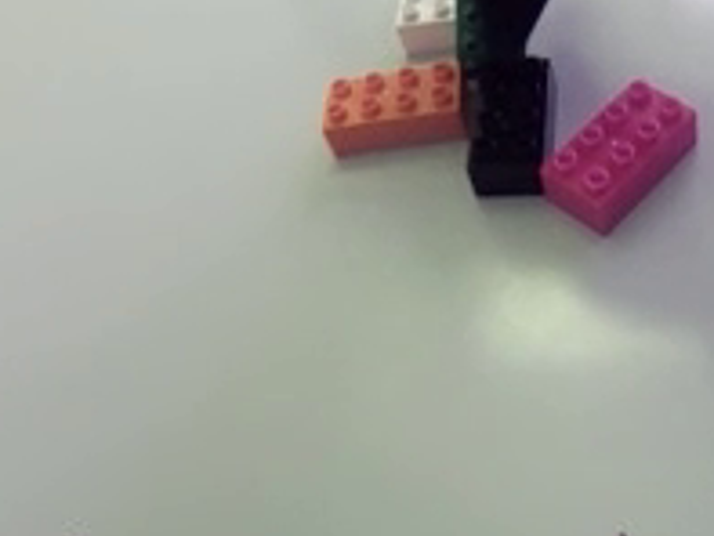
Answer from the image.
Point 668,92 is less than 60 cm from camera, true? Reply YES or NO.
YES
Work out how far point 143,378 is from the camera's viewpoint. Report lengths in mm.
342 mm
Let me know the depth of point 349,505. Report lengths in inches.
11 in
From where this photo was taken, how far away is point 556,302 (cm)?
30 cm
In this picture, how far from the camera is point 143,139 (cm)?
44 cm
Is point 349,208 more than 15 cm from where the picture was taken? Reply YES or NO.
YES
